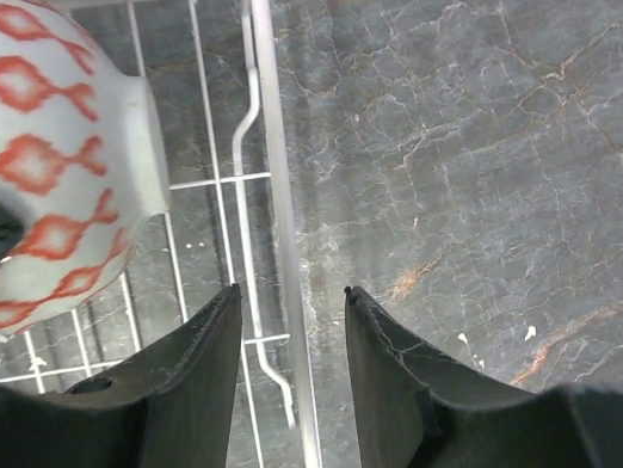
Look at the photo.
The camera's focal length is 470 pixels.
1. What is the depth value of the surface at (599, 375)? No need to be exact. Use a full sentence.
The surface at (599, 375) sits 33 centimetres from the camera.
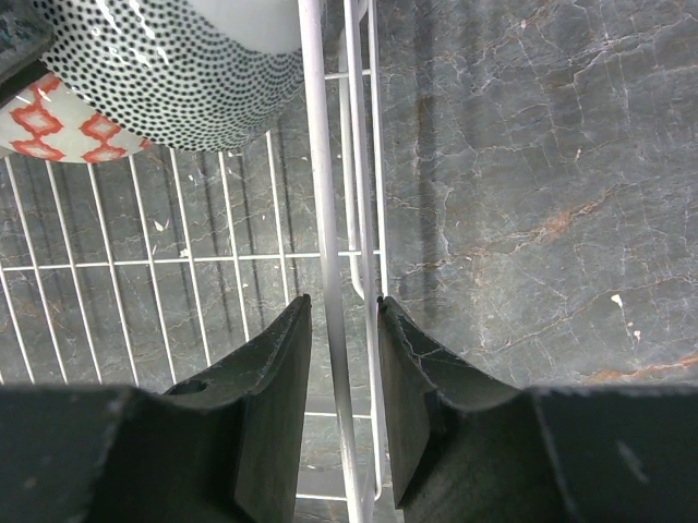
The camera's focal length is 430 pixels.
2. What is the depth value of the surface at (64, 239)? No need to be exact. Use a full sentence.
The surface at (64, 239) sits 30 centimetres from the camera.
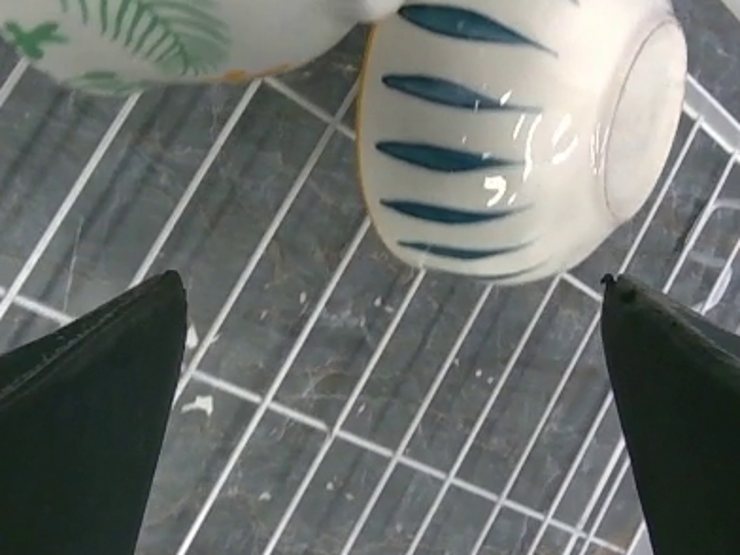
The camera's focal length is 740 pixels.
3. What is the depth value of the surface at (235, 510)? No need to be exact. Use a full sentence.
The surface at (235, 510) sits 28 centimetres from the camera.
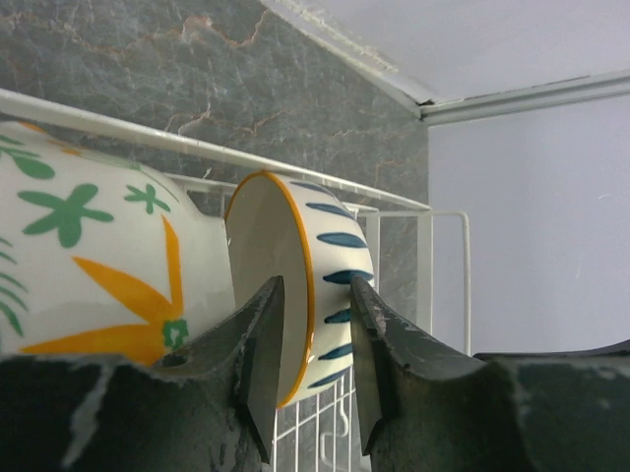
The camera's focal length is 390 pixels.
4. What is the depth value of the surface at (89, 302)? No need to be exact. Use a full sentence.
The surface at (89, 302) sits 8 centimetres from the camera.
